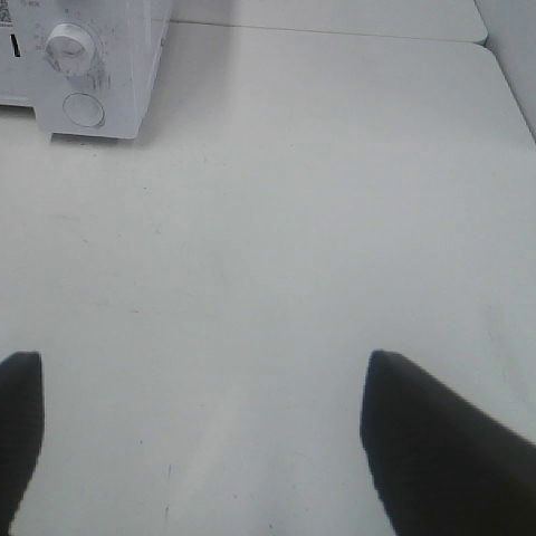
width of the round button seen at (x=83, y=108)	4 centimeters.
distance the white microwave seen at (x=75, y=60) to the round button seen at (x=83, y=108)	6 centimeters.
